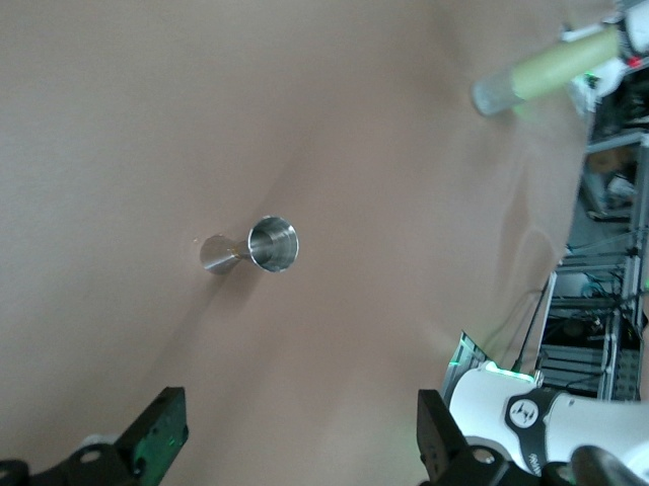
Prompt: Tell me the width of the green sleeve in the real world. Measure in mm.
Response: 60 millimeters

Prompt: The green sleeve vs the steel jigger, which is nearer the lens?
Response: The steel jigger

